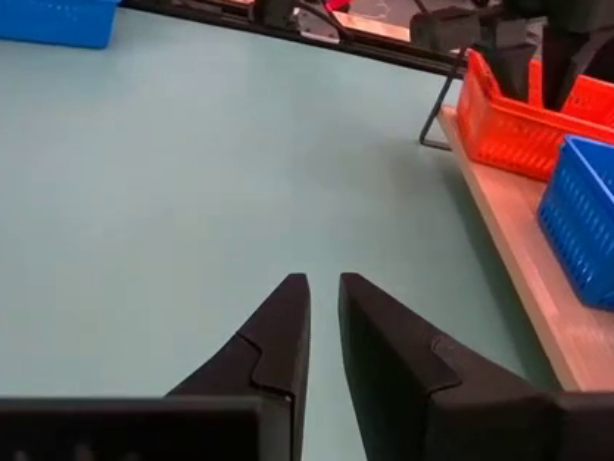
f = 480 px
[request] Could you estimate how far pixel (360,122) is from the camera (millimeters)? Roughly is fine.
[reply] Roughly 487mm from the viewpoint.
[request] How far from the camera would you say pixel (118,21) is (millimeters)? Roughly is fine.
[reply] It's 514mm away.
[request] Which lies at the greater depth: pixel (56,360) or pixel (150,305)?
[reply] Pixel (150,305) is deeper.
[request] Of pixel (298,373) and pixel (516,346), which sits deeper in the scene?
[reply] The more distant is pixel (516,346).
